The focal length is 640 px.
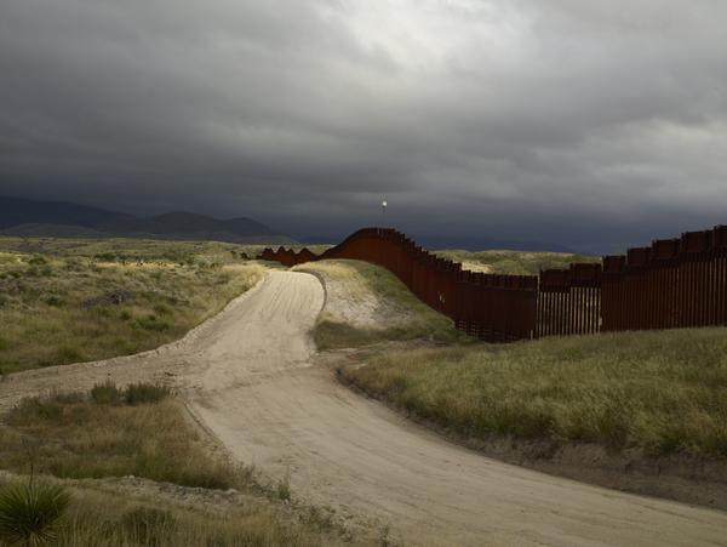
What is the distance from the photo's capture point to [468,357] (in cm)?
1853

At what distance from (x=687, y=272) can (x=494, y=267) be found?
37.7m

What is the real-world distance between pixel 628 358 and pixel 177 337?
16728 mm

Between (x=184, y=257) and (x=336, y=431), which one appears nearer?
(x=336, y=431)

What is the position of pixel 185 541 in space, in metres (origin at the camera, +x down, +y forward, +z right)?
(2.35, 5.62, -1.56)

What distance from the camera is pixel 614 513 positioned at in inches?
306

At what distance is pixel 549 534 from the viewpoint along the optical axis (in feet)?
23.4

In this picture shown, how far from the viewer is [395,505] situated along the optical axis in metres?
8.26

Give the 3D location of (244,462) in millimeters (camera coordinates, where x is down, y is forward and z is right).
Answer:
(3049, 10344, -1925)

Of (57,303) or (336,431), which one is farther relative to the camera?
(57,303)

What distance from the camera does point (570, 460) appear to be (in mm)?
10312

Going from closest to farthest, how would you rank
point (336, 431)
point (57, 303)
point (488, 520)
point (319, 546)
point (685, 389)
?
point (319, 546) < point (488, 520) < point (685, 389) < point (336, 431) < point (57, 303)

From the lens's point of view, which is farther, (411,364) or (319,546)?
(411,364)

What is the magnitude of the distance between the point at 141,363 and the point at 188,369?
183cm

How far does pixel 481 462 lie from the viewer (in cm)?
1079

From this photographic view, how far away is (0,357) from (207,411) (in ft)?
29.6

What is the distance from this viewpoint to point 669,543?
265 inches

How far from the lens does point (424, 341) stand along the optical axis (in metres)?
26.1

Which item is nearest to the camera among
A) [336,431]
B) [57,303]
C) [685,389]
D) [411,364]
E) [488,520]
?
[488,520]

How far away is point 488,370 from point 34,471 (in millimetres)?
10256

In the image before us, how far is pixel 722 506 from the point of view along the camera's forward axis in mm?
7957

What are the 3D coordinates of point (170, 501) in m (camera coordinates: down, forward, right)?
(2.63, 7.41, -2.23)

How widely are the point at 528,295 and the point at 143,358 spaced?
13320 millimetres
